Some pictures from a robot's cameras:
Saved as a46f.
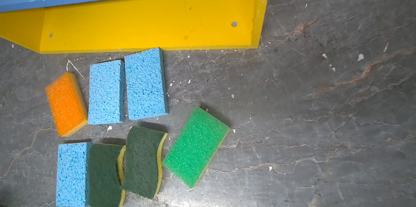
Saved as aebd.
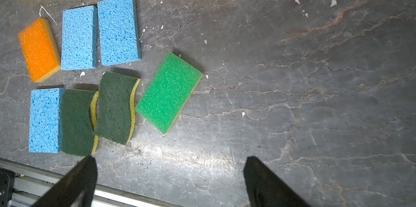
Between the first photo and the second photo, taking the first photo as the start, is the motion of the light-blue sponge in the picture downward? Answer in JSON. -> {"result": "no"}
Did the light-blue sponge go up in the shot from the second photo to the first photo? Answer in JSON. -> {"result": "no"}
